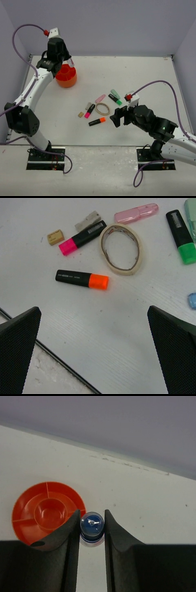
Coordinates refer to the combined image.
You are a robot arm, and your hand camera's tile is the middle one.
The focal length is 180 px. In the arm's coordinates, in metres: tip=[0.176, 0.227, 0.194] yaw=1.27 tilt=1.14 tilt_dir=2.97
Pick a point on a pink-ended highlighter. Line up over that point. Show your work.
Pink-ended highlighter: at (82, 238)
Going straight down, the gripper lands at: (123, 320)
Offset right in the picture: about -0.073 m
Offset up in the picture: about 0.160 m
Picture right, in the arm's axes = (cos(yaw), sin(yaw)) = (cos(1.27), sin(1.27)) = (0.296, 0.955)
Picture up, in the arm's axes = (-sin(yaw), cos(yaw)) = (-0.955, 0.296)
Move = offset right * picture right + offset up * picture up = -0.073 * (0.296, 0.955) + 0.160 * (-0.955, 0.296) = (-0.174, -0.022) m
Target = tip + move = (0.176, 0.227) + (-0.174, -0.022) = (0.002, 0.205) m
Length of the move = sqrt((-0.174)^2 + (-0.022)^2) = 0.175 m
Lined up to begin with (within 0.02 m)? 0.175 >= 0.02, so no
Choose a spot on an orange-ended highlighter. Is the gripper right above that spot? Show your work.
Orange-ended highlighter: at (81, 279)
Going straight down, the gripper lands at: (123, 320)
Offset right in the picture: about -0.072 m
Offset up in the picture: about 0.075 m
Picture right, in the arm's axes = (cos(yaw), sin(yaw)) = (cos(1.27), sin(1.27)) = (0.296, 0.955)
Picture up, in the arm's axes = (-sin(yaw), cos(yaw)) = (-0.955, 0.296)
Move = offset right * picture right + offset up * picture up = -0.072 * (0.296, 0.955) + 0.075 * (-0.955, 0.296) = (-0.093, -0.047) m
Target = tip + move = (0.176, 0.227) + (-0.093, -0.047) = (0.083, 0.180) m
Length of the move = sqrt((-0.093)^2 + (-0.047)^2) = 0.104 m
Lined up (within 0.02 m)? 0.104 >= 0.02, so no
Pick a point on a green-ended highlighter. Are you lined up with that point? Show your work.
Green-ended highlighter: at (182, 236)
Going straight down, the gripper lands at: (123, 320)
Offset right in the picture: about 0.109 m
Offset up in the picture: about 0.139 m
Picture right, in the arm's axes = (cos(yaw), sin(yaw)) = (cos(1.27), sin(1.27)) = (0.296, 0.955)
Picture up, in the arm's axes = (-sin(yaw), cos(yaw)) = (-0.955, 0.296)
Move = offset right * picture right + offset up * picture up = 0.109 * (0.296, 0.955) + 0.139 * (-0.955, 0.296) = (-0.100, 0.145) m
Target = tip + move = (0.176, 0.227) + (-0.100, 0.145) = (0.076, 0.372) m
Length of the move = sqrt((-0.100)^2 + 0.145^2) = 0.176 m
Lined up (within 0.02 m)? 0.176 >= 0.02, so no
